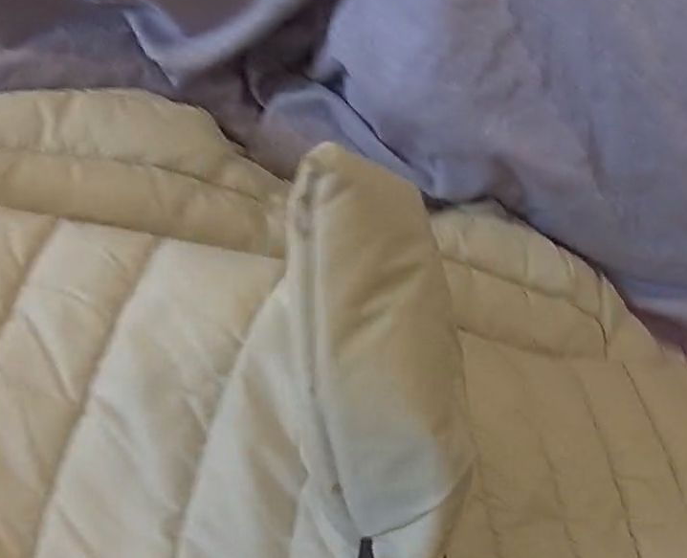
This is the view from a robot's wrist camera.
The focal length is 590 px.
> What is the distance between the camera and the lilac duvet at (599,34)? In centimetres, please. Digits only.
27.7
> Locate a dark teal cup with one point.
Can't see any dark teal cup.
> In this image, is the cream quilted jacket at (24,381) over 40 cm away from the camera? (Y/N)
N.
